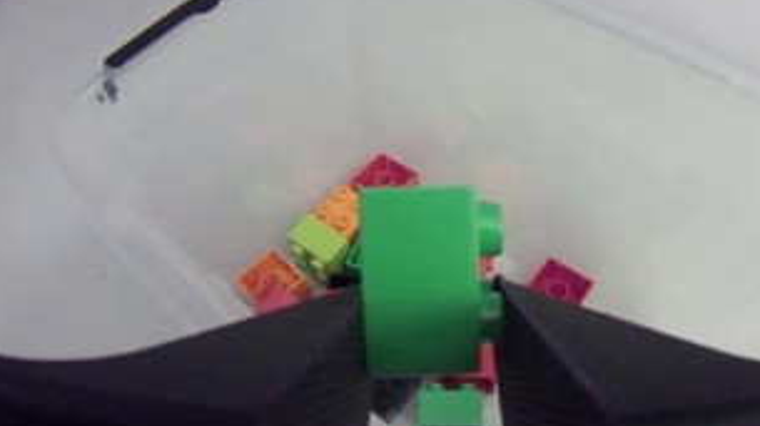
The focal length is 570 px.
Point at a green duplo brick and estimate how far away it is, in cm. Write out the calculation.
Position in the image: (419, 280)
Endpoints: (424, 185), (424, 377)
Apparent span = 377 - 185 = 192 px
Physical span ≈ 3.3 cm
Depth = focal length · physical span / apparent span = 570 · 3.3 / 192 = 9.8 cm
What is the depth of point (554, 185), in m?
0.288
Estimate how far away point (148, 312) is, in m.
0.322
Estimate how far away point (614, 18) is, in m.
0.219
